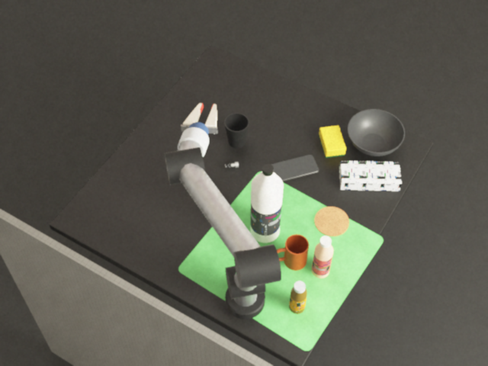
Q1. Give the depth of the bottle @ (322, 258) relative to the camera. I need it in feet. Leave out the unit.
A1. 6.7

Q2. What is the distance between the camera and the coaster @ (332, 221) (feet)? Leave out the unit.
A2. 7.4

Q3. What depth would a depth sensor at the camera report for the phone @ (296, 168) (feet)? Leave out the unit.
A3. 7.7

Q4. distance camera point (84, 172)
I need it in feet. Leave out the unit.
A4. 10.2

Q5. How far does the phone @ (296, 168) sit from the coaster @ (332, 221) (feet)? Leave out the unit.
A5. 0.7

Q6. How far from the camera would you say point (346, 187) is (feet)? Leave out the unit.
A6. 7.6

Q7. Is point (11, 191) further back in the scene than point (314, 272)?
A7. yes

